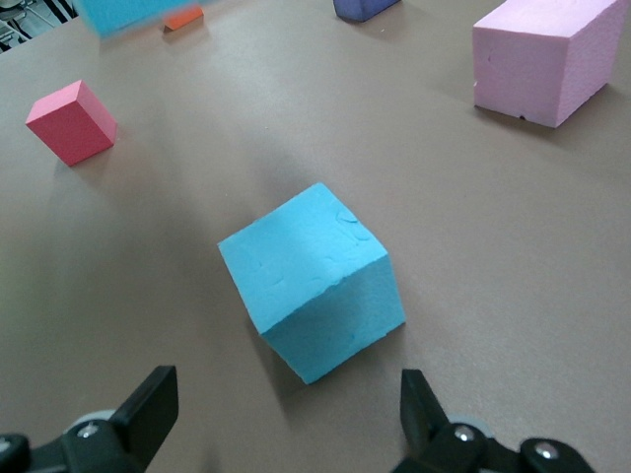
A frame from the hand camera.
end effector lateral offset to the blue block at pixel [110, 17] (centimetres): 11.5 to the left
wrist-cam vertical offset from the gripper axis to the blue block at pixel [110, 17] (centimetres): 18.6 up
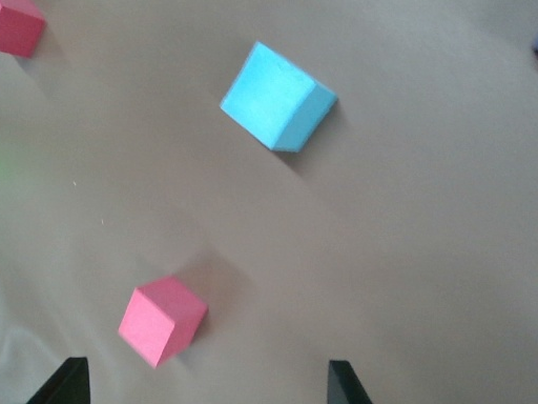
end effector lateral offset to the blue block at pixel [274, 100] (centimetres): 4.0 to the right
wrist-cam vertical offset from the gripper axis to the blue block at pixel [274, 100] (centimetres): 13.4 up
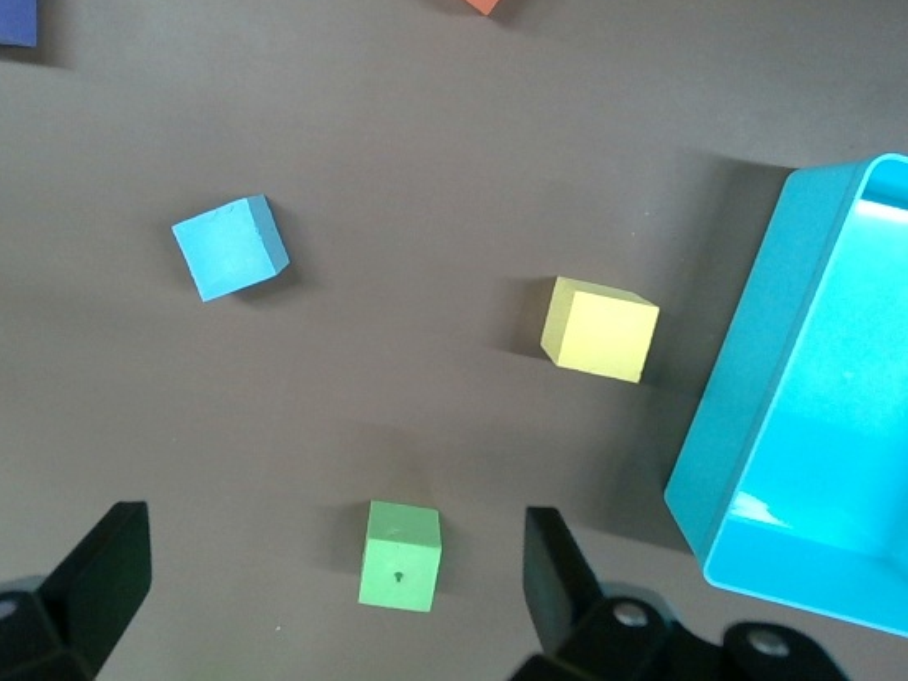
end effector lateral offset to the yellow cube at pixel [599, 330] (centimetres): 16.9 to the right
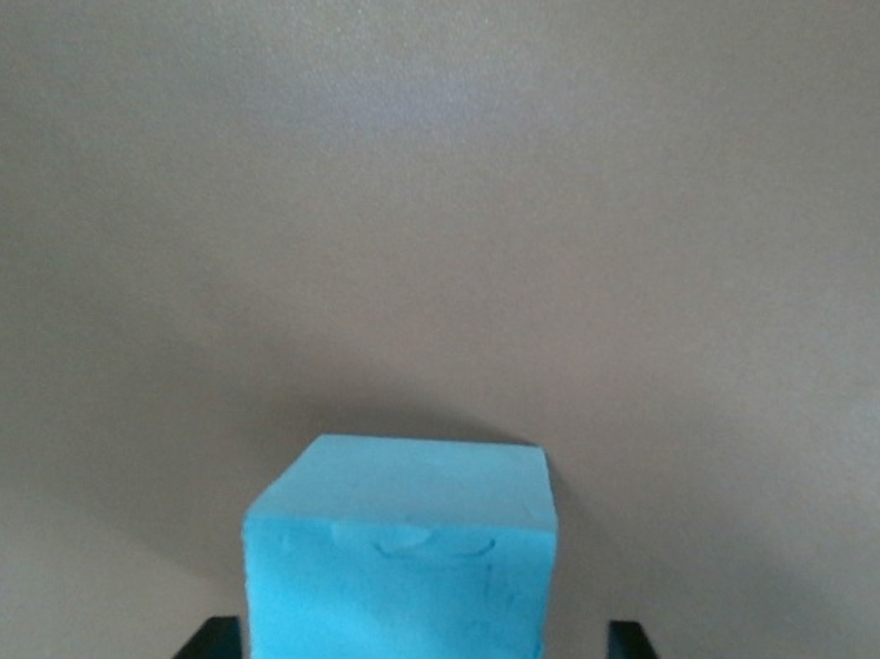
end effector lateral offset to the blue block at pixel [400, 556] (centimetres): 0.3 to the left
